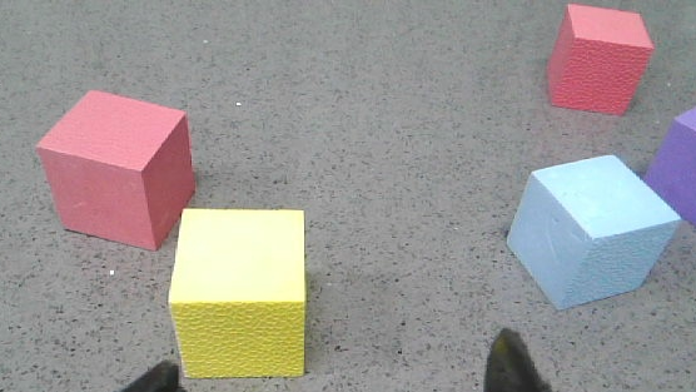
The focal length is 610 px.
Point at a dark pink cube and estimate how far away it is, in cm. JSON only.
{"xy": [117, 153], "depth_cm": 33.3}
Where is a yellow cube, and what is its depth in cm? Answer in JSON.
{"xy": [235, 294], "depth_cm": 27.2}
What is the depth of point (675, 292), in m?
0.38
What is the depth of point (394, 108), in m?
0.50
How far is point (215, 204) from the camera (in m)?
0.40
